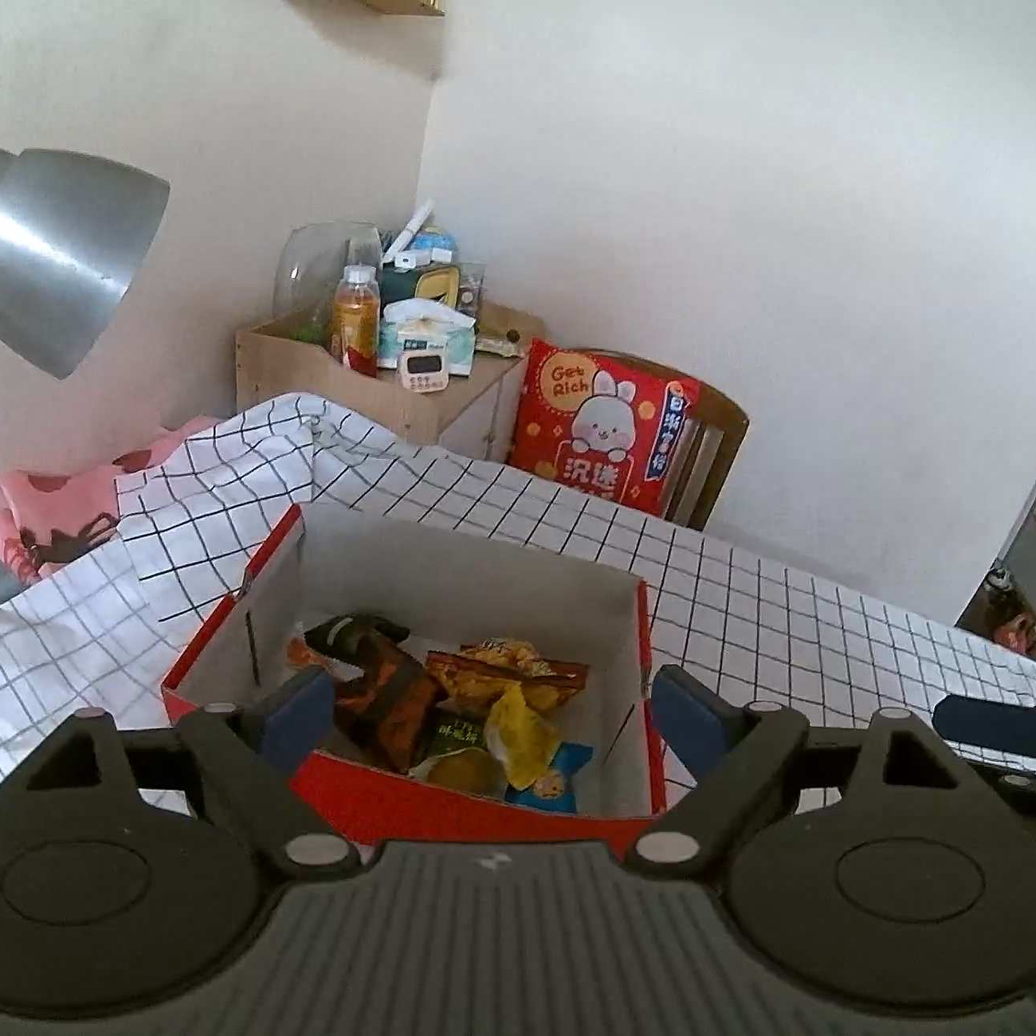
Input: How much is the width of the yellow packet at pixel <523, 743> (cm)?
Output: 3.8
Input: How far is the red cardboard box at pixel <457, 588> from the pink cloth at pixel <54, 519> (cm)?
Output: 43.7
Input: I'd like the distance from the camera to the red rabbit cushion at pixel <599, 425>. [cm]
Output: 116.3
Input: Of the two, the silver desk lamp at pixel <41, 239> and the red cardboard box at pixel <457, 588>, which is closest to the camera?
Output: silver desk lamp
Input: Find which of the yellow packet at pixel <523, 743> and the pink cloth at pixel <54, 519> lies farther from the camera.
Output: pink cloth
